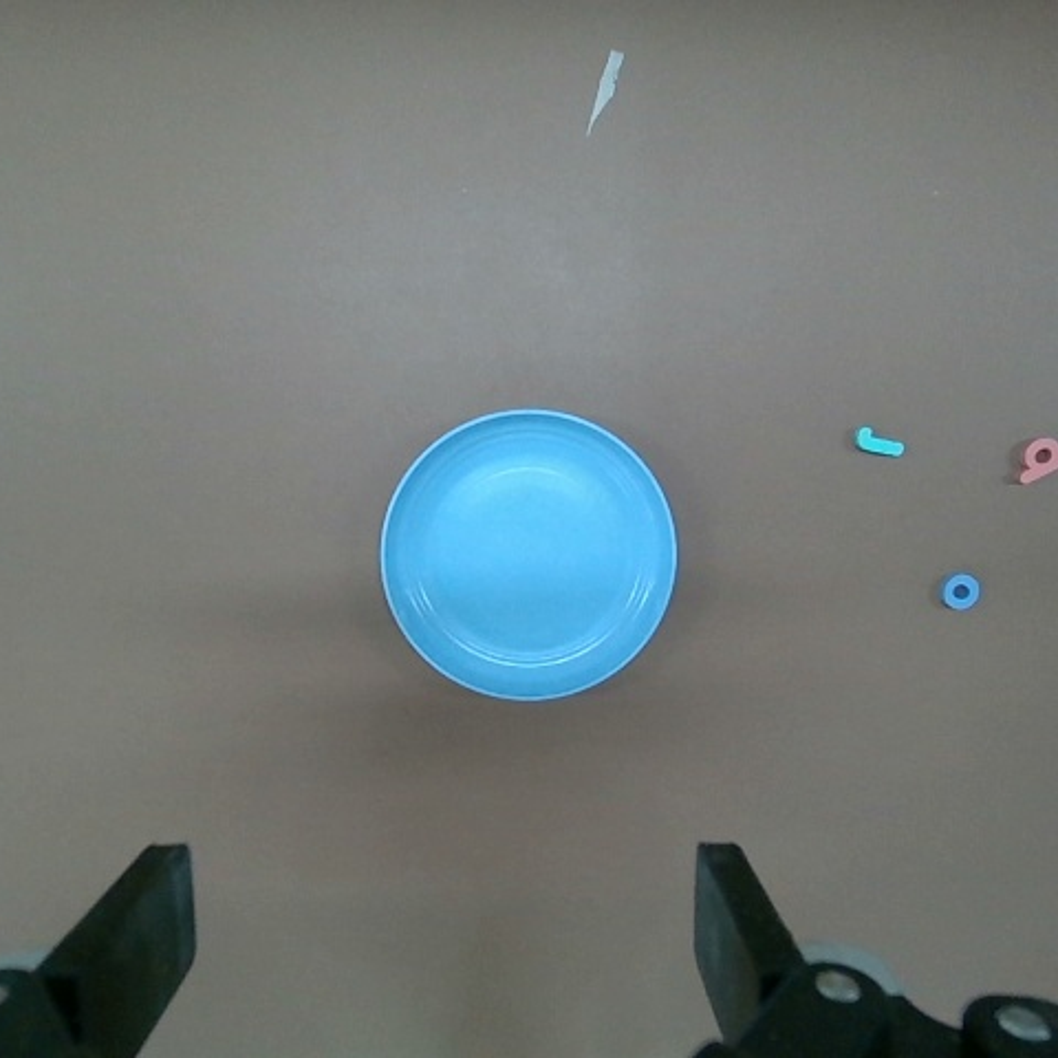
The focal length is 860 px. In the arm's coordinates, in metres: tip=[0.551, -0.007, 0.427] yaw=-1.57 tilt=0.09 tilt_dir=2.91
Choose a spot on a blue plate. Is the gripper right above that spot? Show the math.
Blue plate: pixel (530, 530)
Spot straight below the gripper: (499, 517)
Error right in the image ≈ 0.021 m
Error up in the image ≈ -0.009 m
Image right, in the arm's axes = (cos(yaw), sin(yaw)) = (cos(-1.57), sin(-1.57)) = (0.001, -1.000)
Image up, in the arm's axes = (-sin(yaw), cos(yaw)) = (1.000, 0.001)
Move = error right · image right + error up · image up = 0.021 · (0.001, -1.000) + (-0.009) · (1.000, 0.001) = (-0.009, -0.021) m
Target = tip + move = (0.551, -0.007) + (-0.009, -0.021) = (0.542, -0.028) m
Length of the move = √((-0.009)² + (-0.021)²) = 0.023 m
Lined up (within 0.02 m)? 0.023 ≥ 0.02, so no
